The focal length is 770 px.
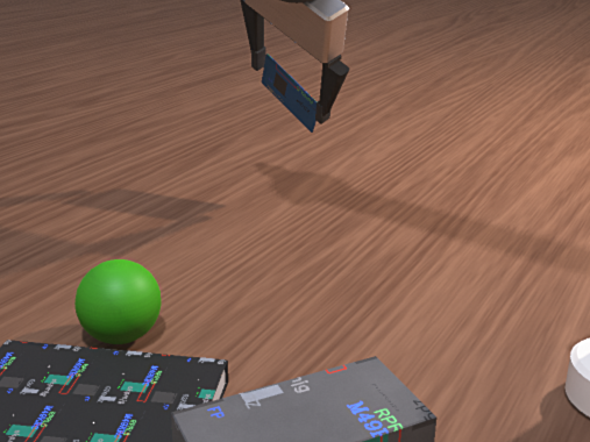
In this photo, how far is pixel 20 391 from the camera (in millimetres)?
532

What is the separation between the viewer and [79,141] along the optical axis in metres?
1.089

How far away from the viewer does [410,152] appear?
1060 millimetres

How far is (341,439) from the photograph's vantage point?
416 millimetres

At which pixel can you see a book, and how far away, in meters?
[72,415], 0.509 meters

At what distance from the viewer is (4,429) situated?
49.6 cm

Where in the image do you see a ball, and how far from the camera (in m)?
[118, 301], 0.586 m

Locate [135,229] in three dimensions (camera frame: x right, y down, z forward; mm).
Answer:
(-169, 9, 821)

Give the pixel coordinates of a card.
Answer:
(289, 92)

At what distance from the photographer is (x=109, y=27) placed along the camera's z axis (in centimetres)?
190.3

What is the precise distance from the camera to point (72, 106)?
4.105ft

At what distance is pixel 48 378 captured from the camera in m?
0.546

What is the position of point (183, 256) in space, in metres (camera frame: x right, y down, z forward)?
(-0.110, 0.035, 0.765)
